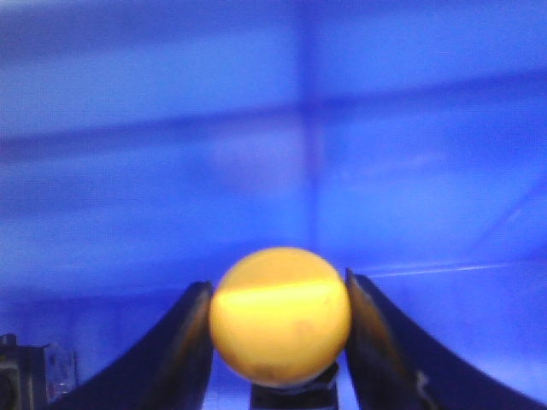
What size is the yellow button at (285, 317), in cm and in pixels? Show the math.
Actual size: about 3.1 cm
Edge pixels: (209, 317), (349, 317)
Apparent size = 349 - 209 = 140 px
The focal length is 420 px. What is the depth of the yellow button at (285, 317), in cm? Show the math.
Depth = focal length * actual size / apparent size = 420 * 3.1 / 140 = 9.3 cm
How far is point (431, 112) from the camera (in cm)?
9.5
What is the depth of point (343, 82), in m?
0.08
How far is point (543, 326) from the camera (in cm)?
18.3
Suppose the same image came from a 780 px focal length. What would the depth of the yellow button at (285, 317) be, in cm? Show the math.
Depth = focal length * actual size / apparent size = 780 * 3.1 / 140 = 17.3 cm
